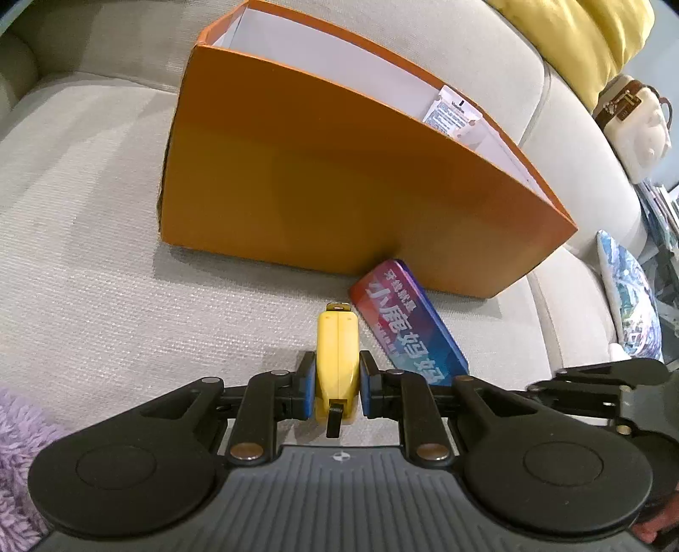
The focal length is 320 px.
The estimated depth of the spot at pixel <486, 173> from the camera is 6.1 inches.
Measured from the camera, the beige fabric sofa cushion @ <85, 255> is 6.0 inches away.
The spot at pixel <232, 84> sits 3.9 inches from the camera.
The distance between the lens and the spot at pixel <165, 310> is 6.6 inches.
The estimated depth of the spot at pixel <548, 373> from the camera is 13.0 inches.
